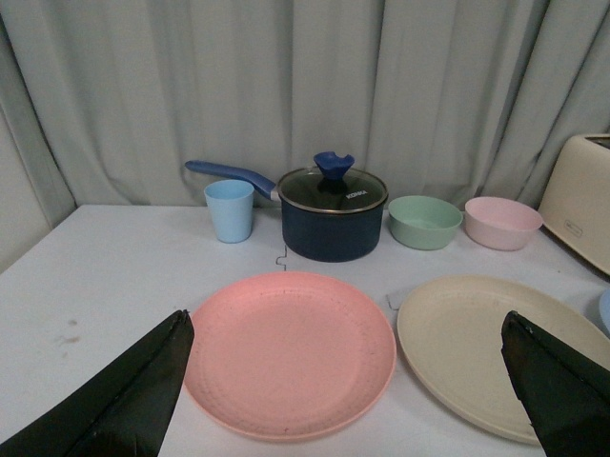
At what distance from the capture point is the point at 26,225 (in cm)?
59.6

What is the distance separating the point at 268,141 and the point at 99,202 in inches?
13.68

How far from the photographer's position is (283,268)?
0.561m

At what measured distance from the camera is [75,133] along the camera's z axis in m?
0.612

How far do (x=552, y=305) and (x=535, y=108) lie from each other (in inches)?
12.43

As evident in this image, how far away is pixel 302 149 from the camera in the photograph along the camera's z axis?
2.075 ft

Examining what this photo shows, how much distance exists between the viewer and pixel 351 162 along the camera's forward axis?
55.9cm

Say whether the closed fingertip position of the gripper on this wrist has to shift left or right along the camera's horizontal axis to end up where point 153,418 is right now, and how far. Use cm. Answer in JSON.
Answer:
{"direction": "left", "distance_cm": 4.1}

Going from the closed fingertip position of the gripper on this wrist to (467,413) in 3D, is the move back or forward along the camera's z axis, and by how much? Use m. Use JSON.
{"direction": "forward", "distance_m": 0.234}

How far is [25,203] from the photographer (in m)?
0.591

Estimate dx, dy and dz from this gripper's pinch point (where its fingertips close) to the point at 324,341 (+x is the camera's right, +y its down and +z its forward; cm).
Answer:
(1.4, 10.2, 33.5)

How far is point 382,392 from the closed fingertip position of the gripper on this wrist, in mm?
277

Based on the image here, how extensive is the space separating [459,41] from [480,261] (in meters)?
0.325

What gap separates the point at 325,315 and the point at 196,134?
0.366m

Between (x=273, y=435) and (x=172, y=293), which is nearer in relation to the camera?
(x=273, y=435)

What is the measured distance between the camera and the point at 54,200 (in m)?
0.651

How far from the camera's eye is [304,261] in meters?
0.578

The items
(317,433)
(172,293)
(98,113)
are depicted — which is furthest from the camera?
(98,113)

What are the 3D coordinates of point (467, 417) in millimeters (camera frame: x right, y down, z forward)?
(145, 163, 336)

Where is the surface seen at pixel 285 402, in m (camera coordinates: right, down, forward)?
(-0.019, 0.164, 0.369)

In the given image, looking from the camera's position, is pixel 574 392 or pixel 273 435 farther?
pixel 273 435

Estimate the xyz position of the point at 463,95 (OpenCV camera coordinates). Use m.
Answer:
(0.247, -0.215, 0.586)

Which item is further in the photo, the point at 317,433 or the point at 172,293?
the point at 172,293

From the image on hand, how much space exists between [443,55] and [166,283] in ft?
1.662

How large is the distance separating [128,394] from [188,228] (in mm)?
604

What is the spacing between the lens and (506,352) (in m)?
0.098

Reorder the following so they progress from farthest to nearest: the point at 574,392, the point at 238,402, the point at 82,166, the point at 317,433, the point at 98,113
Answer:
the point at 82,166, the point at 98,113, the point at 238,402, the point at 317,433, the point at 574,392
